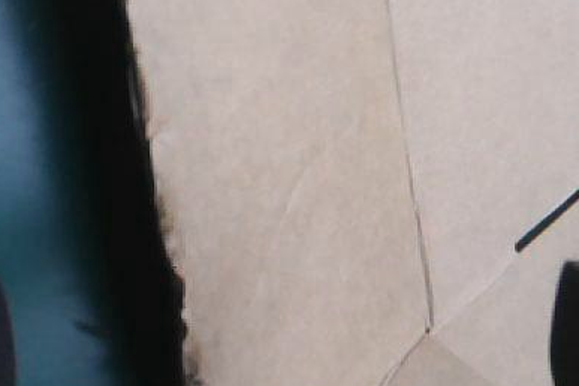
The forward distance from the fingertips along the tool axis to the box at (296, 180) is 60 mm.
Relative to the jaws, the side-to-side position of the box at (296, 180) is 5 mm to the right.
